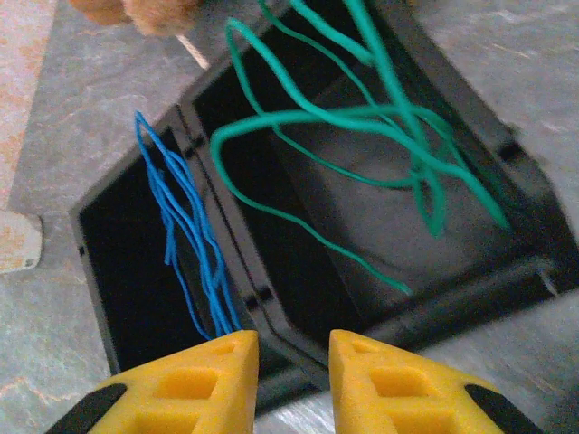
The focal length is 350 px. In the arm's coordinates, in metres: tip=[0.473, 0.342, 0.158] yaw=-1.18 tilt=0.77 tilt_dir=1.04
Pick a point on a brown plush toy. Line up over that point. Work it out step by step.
Brown plush toy: pixel (156, 17)
Spot straight below the gripper: (404, 301)
Offset right in the image ≈ -0.119 m
Offset up in the image ≈ 0.168 m
Image right, in the arm's axes = (cos(yaw), sin(yaw)) = (cos(-1.18), sin(-1.18)) = (0.381, -0.925)
Image up, in the arm's axes = (-sin(yaw), cos(yaw)) = (0.925, 0.381)
Move = offset right × image right + offset up × image up = -0.119 × (0.381, -0.925) + 0.168 × (0.925, 0.381) = (0.110, 0.174) m
Target = tip + move = (0.473, 0.342) + (0.110, 0.174) = (0.583, 0.516) m
Length of the move = √(0.110² + 0.174²) = 0.206 m
Already lined up (within 0.02 m)? 0.206 ≥ 0.02, so no
